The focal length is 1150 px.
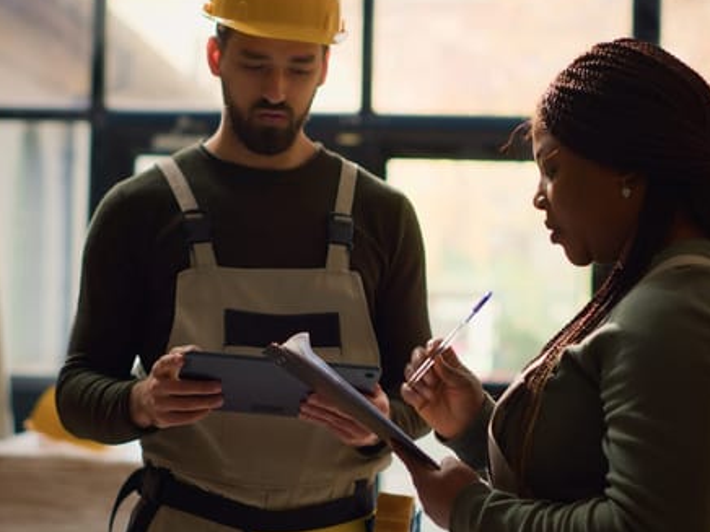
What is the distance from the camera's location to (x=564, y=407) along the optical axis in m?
1.14

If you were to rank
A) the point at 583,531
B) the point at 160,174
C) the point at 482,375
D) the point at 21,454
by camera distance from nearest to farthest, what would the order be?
the point at 583,531
the point at 160,174
the point at 21,454
the point at 482,375

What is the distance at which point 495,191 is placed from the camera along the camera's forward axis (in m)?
4.11

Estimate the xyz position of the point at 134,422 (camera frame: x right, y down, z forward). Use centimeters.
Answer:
(-32, 23, 168)

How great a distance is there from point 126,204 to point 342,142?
2392mm

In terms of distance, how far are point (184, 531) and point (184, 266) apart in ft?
1.30

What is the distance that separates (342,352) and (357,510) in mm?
243

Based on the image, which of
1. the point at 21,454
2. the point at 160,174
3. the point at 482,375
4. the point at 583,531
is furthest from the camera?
the point at 482,375

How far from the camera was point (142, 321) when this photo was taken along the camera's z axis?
1804mm

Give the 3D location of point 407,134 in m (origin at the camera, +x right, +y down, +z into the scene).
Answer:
(0.19, -0.47, 4.11)

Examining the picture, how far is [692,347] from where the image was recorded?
1.04 metres

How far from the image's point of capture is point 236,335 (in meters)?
1.76

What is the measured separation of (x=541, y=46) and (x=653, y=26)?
0.40 metres

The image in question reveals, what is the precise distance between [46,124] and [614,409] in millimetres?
3638

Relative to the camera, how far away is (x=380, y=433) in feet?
4.09

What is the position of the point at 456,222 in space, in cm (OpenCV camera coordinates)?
(36, -16, 409)

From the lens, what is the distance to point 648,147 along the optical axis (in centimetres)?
114

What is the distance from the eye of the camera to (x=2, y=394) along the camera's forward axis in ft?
12.3

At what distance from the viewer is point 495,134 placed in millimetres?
4085

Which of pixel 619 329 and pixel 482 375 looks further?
pixel 482 375

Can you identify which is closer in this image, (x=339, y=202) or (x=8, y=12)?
(x=339, y=202)

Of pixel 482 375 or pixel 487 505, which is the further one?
pixel 482 375

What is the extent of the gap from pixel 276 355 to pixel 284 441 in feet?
1.58
